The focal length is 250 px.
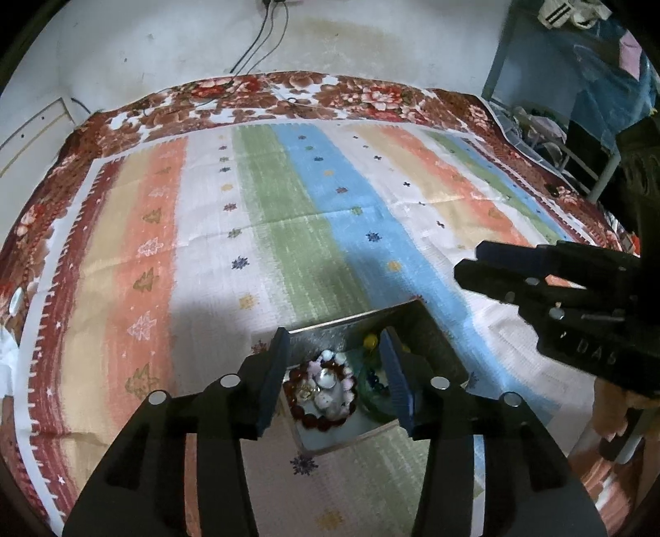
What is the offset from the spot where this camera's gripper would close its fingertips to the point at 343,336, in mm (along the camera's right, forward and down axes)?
(9, 92, 22)

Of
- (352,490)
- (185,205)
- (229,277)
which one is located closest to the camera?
(352,490)

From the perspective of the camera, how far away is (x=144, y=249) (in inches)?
11.34

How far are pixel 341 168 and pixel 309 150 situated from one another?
98mm

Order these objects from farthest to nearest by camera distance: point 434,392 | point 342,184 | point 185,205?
point 342,184 → point 185,205 → point 434,392

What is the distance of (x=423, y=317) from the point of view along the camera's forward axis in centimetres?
22.3

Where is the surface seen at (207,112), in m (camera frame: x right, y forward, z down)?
(-0.400, 0.607, -0.501)

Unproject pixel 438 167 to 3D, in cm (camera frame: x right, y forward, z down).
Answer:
(26.4, 56.9, -26.6)

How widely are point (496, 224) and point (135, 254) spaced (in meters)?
0.658

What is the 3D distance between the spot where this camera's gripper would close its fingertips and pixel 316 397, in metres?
0.116

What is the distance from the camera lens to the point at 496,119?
957mm

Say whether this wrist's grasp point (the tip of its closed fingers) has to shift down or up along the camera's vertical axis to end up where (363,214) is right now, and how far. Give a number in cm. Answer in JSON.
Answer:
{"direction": "up", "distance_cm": 12.8}

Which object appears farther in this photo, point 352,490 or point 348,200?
point 348,200

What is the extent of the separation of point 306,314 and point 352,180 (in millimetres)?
292

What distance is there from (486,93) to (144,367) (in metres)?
1.799

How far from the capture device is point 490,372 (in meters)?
0.241

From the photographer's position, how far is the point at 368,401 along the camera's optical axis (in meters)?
0.216

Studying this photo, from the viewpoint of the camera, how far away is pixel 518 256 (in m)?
0.131

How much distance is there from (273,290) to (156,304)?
0.476ft

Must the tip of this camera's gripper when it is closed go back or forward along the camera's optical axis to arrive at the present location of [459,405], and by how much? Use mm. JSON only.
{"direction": "back", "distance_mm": 71}

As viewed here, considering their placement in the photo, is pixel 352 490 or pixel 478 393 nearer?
pixel 352 490

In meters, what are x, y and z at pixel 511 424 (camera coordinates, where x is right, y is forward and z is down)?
(0.050, 0.048, 0.042)

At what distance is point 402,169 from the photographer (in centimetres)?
51.9

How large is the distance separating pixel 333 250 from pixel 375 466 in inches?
10.30

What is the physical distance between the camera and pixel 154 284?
0.258 metres

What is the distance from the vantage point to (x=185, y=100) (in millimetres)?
637
